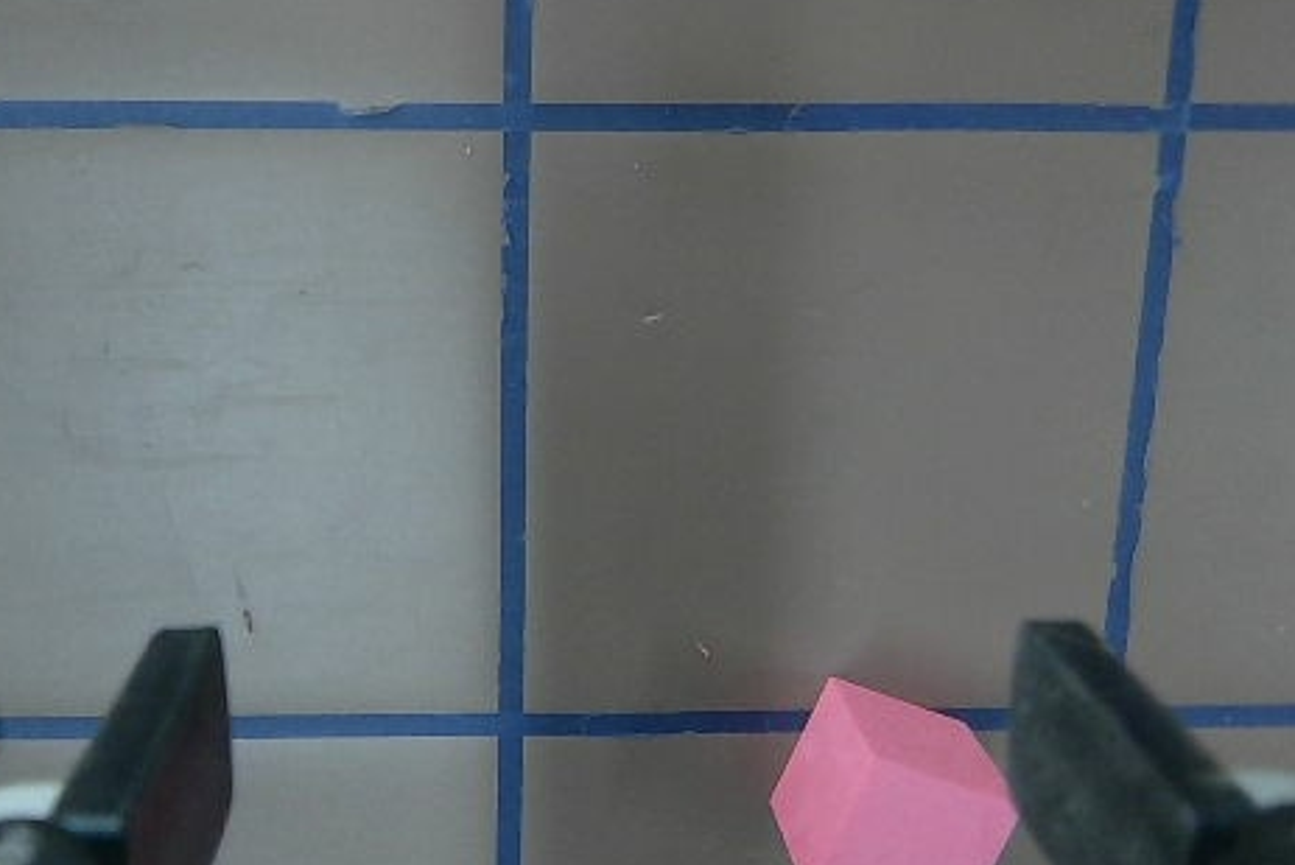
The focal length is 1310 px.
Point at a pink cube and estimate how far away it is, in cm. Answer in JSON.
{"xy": [896, 813], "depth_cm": 45.6}
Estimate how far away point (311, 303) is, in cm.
48.2
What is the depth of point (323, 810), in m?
0.52
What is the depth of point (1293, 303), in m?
0.49
